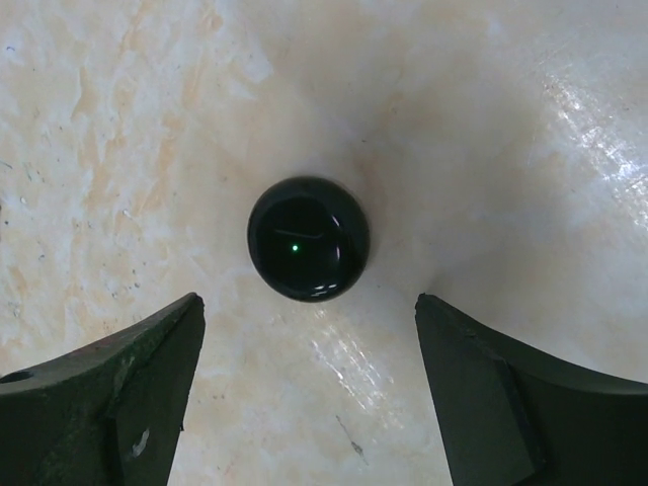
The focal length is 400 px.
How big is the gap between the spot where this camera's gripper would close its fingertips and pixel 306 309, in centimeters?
2.9

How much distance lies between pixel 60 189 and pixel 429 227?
0.203 meters

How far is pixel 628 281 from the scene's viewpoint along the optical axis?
4.97 inches

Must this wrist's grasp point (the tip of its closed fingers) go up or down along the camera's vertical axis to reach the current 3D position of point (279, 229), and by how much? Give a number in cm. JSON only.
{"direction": "up", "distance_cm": 2.6}

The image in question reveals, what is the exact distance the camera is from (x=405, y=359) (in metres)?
0.164

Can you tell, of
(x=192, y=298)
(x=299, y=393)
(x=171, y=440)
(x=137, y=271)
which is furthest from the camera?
(x=137, y=271)

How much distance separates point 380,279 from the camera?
159 mm

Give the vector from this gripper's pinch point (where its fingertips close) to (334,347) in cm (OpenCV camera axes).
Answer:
(0.8, 2.5, 2.6)

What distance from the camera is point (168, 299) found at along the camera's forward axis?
20.8cm

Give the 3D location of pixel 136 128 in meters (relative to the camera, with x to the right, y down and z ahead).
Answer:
(-0.090, -0.057, 0.189)

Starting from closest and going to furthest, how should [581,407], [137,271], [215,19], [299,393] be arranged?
[581,407] < [215,19] < [299,393] < [137,271]

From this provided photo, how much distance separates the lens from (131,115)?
0.617 ft

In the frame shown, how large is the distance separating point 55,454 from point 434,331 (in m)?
0.104

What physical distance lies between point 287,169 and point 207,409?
0.142 meters

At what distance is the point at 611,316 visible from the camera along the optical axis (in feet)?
0.428

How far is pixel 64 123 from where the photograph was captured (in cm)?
20.6

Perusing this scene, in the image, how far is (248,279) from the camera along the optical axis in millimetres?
184

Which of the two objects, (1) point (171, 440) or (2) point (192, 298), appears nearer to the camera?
(1) point (171, 440)

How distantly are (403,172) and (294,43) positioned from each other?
64mm

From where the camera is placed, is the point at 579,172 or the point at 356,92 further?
the point at 356,92

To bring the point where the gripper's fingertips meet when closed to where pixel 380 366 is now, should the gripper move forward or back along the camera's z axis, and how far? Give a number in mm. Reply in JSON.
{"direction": "forward", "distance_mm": 20}

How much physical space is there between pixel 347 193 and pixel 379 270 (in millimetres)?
33

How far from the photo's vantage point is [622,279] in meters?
0.127

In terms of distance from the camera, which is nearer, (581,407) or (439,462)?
(581,407)

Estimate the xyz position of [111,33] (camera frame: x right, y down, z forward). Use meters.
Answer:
(-0.098, -0.098, 0.181)

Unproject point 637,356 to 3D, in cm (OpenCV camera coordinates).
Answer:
(10.4, 3.7, 13.0)

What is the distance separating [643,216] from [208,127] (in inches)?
6.44
